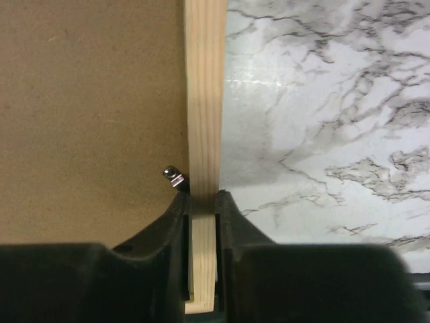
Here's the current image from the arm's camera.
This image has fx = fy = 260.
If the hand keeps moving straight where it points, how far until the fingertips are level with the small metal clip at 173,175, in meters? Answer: 0.006
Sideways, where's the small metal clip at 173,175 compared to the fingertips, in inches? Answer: 0.7 left
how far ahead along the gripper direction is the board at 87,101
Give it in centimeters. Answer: 1.5
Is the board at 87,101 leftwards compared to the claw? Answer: Yes
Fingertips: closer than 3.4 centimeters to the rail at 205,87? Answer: No
